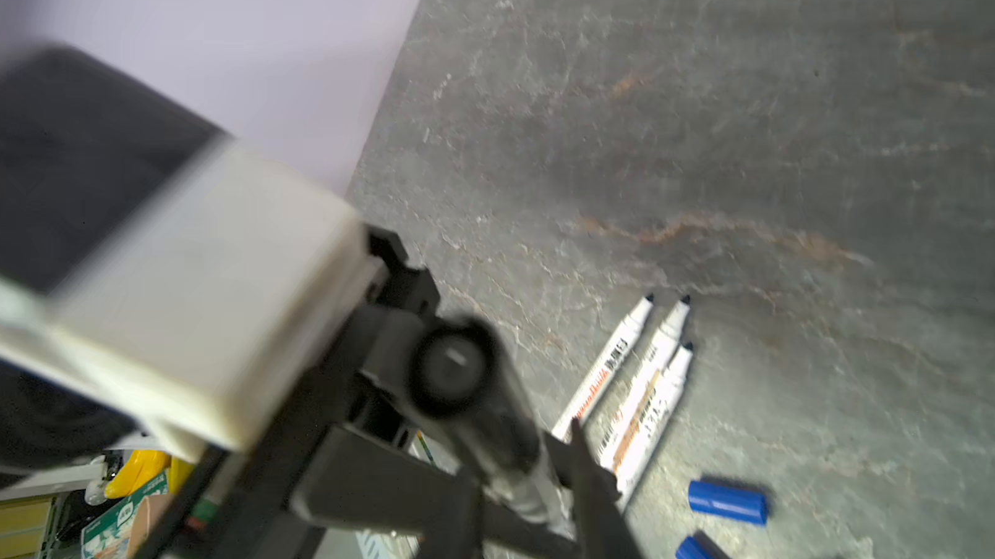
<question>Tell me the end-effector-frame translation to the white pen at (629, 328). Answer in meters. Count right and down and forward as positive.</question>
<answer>(0.065, 0.075, 0.145)</answer>
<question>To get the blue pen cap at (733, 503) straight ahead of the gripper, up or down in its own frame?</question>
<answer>down</answer>
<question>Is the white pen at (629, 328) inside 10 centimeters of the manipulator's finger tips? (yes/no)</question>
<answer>No.</answer>
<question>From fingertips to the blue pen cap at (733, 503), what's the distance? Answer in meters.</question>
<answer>0.161</answer>
